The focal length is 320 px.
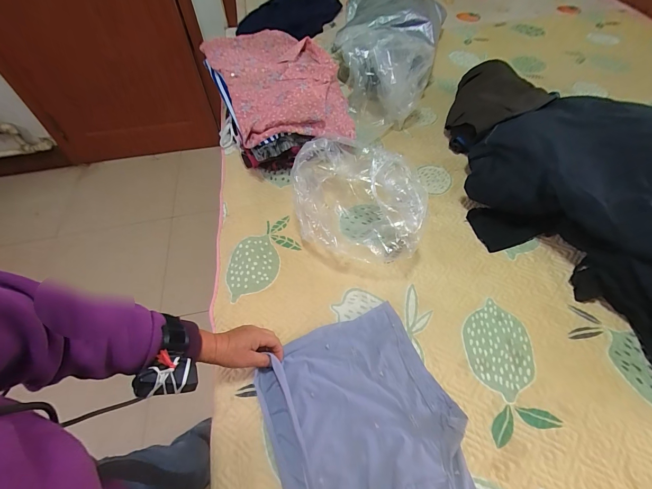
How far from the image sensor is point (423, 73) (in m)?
0.899

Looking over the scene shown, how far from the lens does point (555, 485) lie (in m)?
0.459

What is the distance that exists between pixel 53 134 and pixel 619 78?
9.312 feet

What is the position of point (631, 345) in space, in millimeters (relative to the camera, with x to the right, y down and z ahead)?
(549, 181, 578)

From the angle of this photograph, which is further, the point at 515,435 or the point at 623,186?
the point at 623,186

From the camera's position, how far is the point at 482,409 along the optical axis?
1.692ft

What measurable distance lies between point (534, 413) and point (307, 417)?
0.362 m

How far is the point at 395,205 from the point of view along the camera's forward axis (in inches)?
24.60

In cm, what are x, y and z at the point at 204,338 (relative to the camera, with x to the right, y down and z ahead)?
(-18.1, 14.0, 47.7)

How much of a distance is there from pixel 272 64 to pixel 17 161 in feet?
6.604

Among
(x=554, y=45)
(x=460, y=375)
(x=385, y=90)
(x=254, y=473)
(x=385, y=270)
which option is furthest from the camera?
(x=554, y=45)

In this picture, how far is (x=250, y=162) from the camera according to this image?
87.9 centimetres

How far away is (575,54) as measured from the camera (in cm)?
130.0

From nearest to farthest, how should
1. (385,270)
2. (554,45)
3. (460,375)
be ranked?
1. (460,375)
2. (385,270)
3. (554,45)

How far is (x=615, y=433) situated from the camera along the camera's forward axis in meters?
0.493

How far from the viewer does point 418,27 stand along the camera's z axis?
3.446 ft

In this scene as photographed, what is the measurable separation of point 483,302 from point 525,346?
0.333ft

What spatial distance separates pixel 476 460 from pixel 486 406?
0.264 ft

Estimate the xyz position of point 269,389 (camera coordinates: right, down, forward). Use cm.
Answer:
(-9.1, 23.4, 52.0)

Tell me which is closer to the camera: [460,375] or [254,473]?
[254,473]

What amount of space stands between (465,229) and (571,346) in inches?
11.72

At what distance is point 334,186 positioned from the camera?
80.8 cm

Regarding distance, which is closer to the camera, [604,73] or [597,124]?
[597,124]
